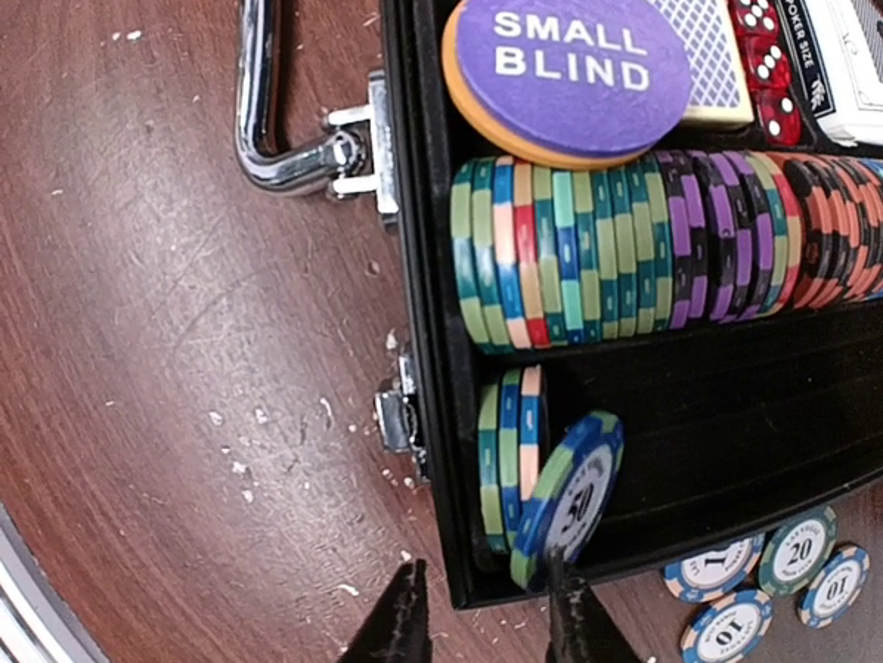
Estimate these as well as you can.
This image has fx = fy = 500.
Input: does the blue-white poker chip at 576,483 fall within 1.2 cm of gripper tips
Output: nope
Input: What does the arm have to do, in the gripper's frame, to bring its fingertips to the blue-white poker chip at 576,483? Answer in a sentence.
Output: The hand-frame displacement from the fingertips to the blue-white poker chip at 576,483 is 1.7 cm right, 2.2 cm up and 0.7 cm forward.
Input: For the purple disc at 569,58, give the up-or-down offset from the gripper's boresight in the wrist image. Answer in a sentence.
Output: In the gripper frame, the vertical correction needed to align with the purple disc at 569,58 is 9.7 cm up.
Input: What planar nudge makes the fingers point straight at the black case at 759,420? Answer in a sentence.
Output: Aiming the tool tip at the black case without moving forward requires 8.1 cm right and 0.7 cm up.
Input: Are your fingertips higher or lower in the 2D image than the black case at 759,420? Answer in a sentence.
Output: The fingertips are lower in the 2D image.
